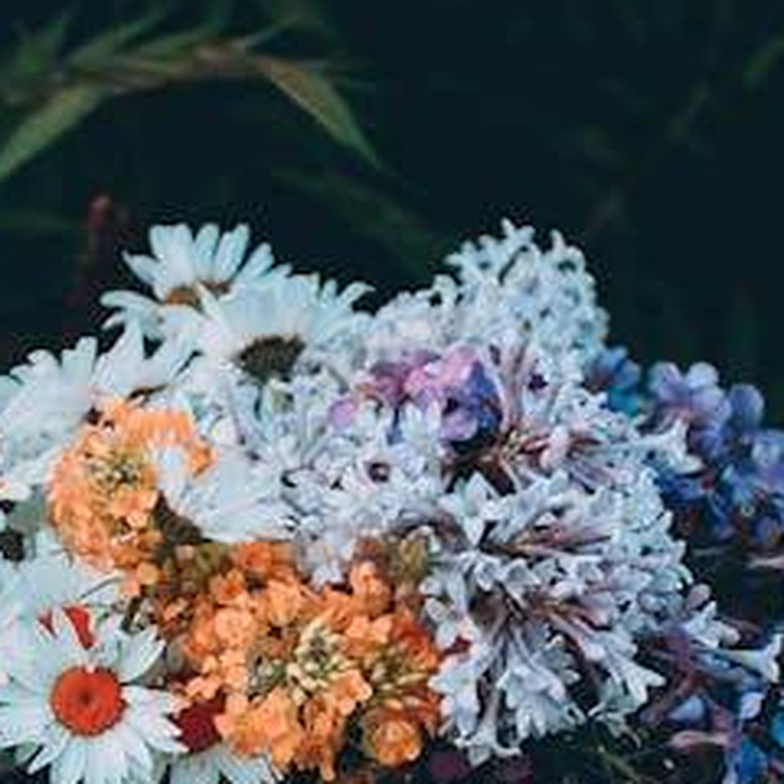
**The orange flower cluster at (249, 612) — real length?**
9.3 cm

